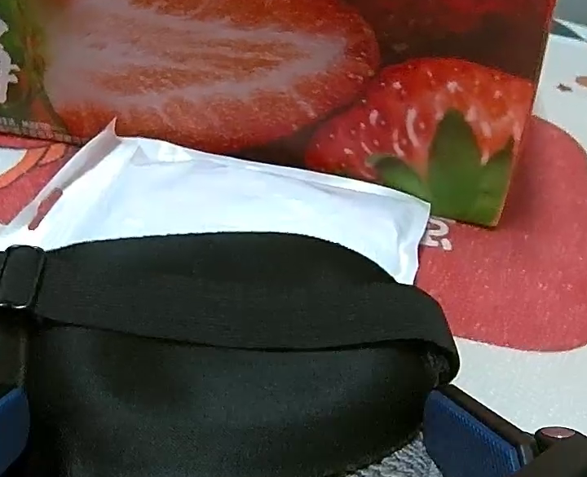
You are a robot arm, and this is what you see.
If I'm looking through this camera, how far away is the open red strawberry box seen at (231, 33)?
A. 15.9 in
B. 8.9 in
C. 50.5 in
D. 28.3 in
B
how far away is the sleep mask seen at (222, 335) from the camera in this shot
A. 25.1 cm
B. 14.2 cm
B
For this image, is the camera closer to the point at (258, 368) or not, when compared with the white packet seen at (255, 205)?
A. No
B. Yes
B
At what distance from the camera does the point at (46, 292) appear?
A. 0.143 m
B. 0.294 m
A
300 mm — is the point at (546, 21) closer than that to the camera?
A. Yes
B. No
A
